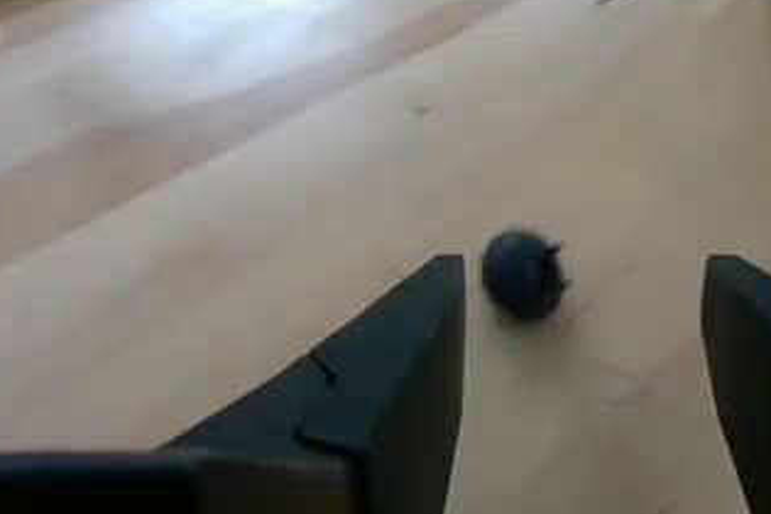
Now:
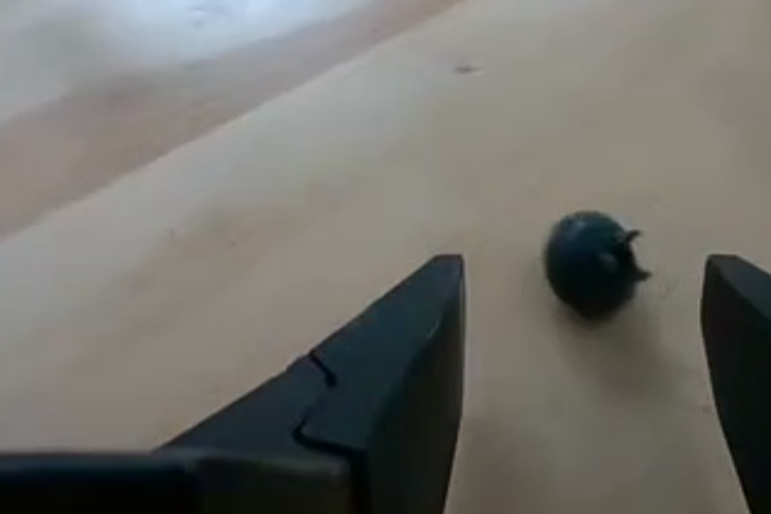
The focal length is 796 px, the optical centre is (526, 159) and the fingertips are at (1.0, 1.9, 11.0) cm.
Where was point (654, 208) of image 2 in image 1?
[581, 227]
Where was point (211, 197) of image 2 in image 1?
[191, 227]
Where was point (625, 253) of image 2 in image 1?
[549, 265]
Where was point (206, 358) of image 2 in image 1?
[181, 370]
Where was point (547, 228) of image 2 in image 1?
[483, 245]
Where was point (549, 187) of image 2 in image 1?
[490, 210]
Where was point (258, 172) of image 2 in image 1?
[234, 204]
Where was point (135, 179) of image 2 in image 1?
[126, 212]
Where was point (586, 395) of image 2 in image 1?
[515, 394]
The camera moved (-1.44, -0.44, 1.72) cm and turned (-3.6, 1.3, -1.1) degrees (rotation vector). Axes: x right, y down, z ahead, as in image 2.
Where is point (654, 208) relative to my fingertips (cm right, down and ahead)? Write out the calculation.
Match in image 1: (581, 227)
Lens distortion: small
Without the rotation = (581, 227) rotated by (3.6, -1.3, 1.1) degrees = (562, 178)
Shift in x = 562 - 654 = -92 px
Pixels from centre = 562 - 526 = 36 px
Depth = (focal length * move right - pixels from centre * move ahead) / shift = (796 * (-1.44) - 36 * 1.72) / (-92) = (-1146.24 - 61.92) / (-92) = -1208.16 / (-92) = 13.1 cm
Right of the camera = (x - centre x) * depth / focal length = (654 - 526) * 13.1 / 796 = 2.1 cm
Down from the camera = (y - centre y) * depth / focal length = (208 - 159) * 13.1 / 796 = 0.8 cm
From the fingertips = (right, down, depth) - fingertips = (2.1, 0.8, 13.1) - (1.0, 1.9, 11.0) = (1.1, -1.1, 2.1) cm
If I closed now, would that point be between the fingertips? no
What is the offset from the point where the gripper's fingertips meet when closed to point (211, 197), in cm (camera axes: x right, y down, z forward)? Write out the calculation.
Match in image 1: (191, 227)
Lens distortion: small
Without the rotation = (191, 227) rotated by (3.6, -1.3, 1.1) degrees = (170, 171)
Shift in x = 170 - 211 = -41 px
Pixels from centre = 170 - 526 = -356 px
Depth = (focal length * move right - pixels from centre * move ahead) / shift = (796 * (-1.44) - (-356) * 1.72) / (-41) = (-1146.24 - (-612.32)) / (-41) = -533.92 / (-41) = 13.0 cm
Right of the camera = (x - centre x) * depth / focal length = (211 - 526) * 13.0 / 796 = -5.1 cm
Down from the camera = (y - centre y) * depth / focal length = (197 - 159) * 13.0 / 796 = 0.6 cm
From the fingertips = (right, down, depth) - fingertips = (-5.1, 0.6, 13.0) - (1.0, 1.9, 11.0) = (-6.1, -1.3, 2.0) cm
If I closed now, would that point be between the fingertips? no
